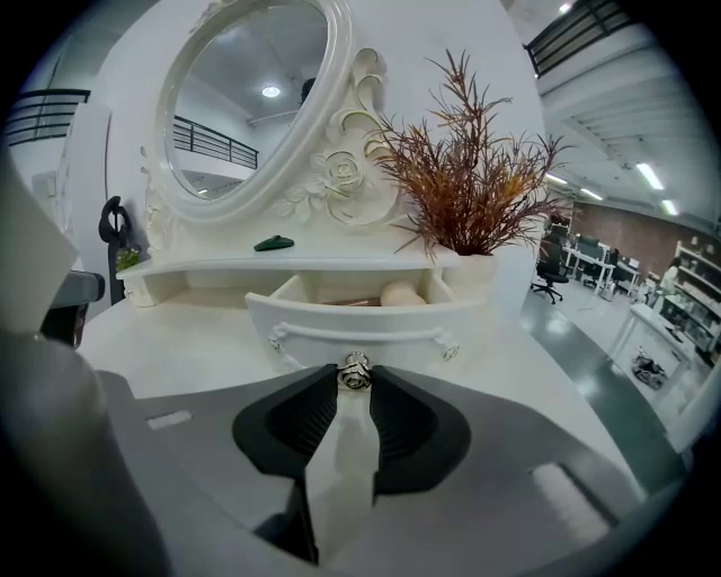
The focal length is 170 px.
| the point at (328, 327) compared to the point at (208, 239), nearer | The point at (328, 327) |
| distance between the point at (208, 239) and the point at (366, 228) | 32.5 centimetres |
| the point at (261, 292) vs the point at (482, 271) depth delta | 8.3 centimetres |
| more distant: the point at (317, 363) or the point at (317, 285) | The point at (317, 285) |
